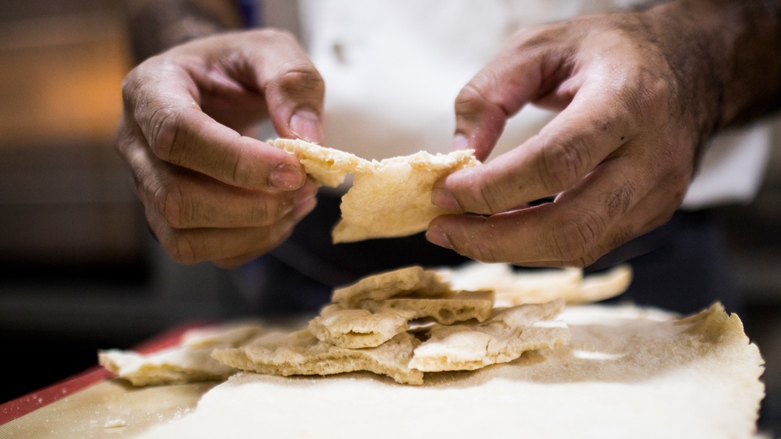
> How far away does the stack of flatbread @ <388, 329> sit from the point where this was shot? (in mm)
308 millimetres from the camera.
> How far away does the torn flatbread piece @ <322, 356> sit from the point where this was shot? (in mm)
315 millimetres from the camera.
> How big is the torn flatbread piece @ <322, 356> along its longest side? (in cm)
Around 8.9 centimetres, longest side.
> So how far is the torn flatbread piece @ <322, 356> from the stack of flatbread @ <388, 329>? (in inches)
About 1.2 inches.
